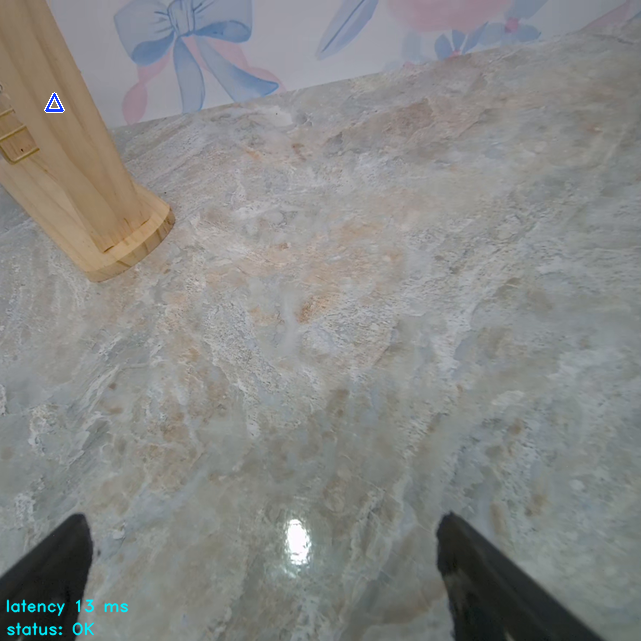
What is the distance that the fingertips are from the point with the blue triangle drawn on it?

Close to 26.0 centimetres.

